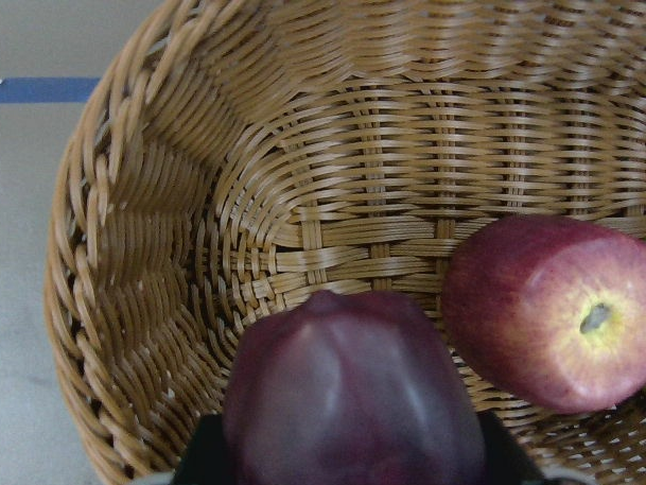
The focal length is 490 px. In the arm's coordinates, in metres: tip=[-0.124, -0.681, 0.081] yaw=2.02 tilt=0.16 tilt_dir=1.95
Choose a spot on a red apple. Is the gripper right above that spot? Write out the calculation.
Red apple: pixel (543, 296)
Spot straight below the gripper: (346, 435)
Offset right in the image ≈ 0.071 m
Offset up in the image ≈ 0.042 m
Image right, in the arm's axes = (cos(yaw), sin(yaw)) = (cos(2.02), sin(2.02)) = (-0.434, 0.901)
Image up, in the arm's axes = (-sin(yaw), cos(yaw)) = (-0.901, -0.434)
Move = offset right · image right + offset up · image up = 0.071 · (-0.434, 0.901) + 0.042 · (-0.901, -0.434) = (-0.069, 0.046) m
New position = tip + move = (-0.124, -0.681) + (-0.069, 0.046) = (-0.193, -0.635) m
Distance to move = √((-0.069)² + 0.046²) = 0.083 m
Lined up (within 0.02 m)? 0.083 ≥ 0.02, so no
